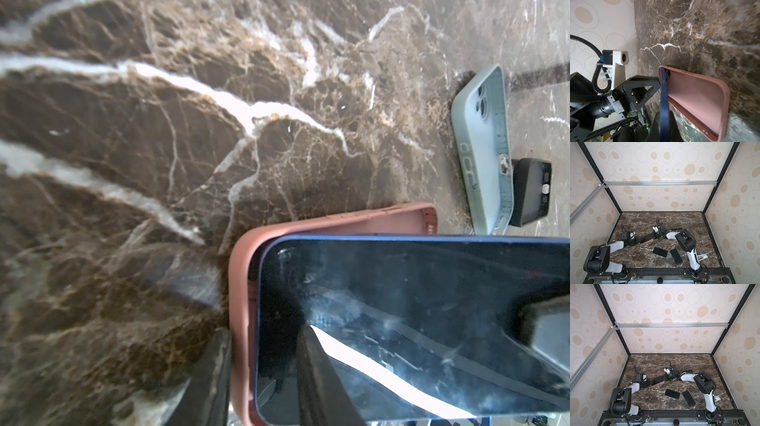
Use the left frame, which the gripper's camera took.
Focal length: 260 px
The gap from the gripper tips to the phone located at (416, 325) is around 6.1 centimeters.
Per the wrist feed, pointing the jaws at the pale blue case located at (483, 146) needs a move up.
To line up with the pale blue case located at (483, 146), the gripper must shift right.
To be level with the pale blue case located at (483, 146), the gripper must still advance 16.0 centimeters.
